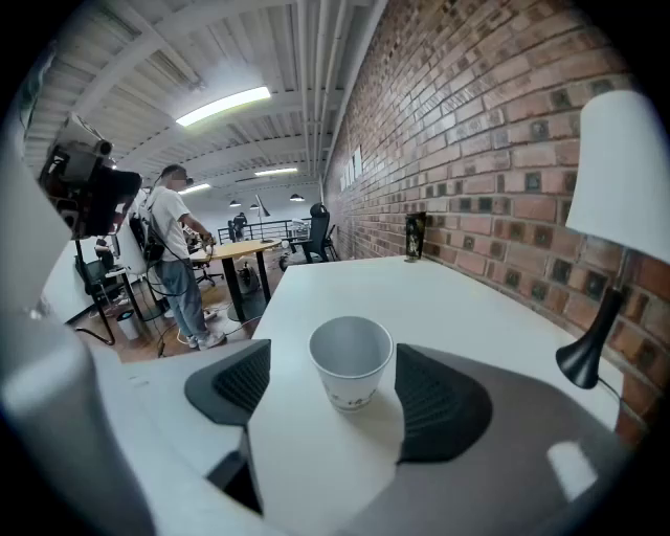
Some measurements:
I need to know which of the surface at <196, 203> and the surface at <470, 248> is farther from the camera.
1: the surface at <196, 203>
2: the surface at <470, 248>
=> 1: the surface at <196, 203>
Using depth, how far is the surface at <231, 187> from the surface at <294, 201>?
1: 0.87 m
2: 1.33 m
3: 3.09 m
4: 2.03 m
=> 4: 2.03 m
Can you tell how far the surface at <278, 216> is from the camera?
1: 3.01 m
2: 4.42 m
=> 2: 4.42 m
Which sits closer to the camera, the surface at <363, 408> or the surface at <294, 201>, in this frame?
1: the surface at <363, 408>
2: the surface at <294, 201>
=> 1: the surface at <363, 408>
For my depth test, please say which of the surface at <287, 140> and the surface at <231, 187> is the farther object.
1: the surface at <231, 187>
2: the surface at <287, 140>
=> 1: the surface at <231, 187>
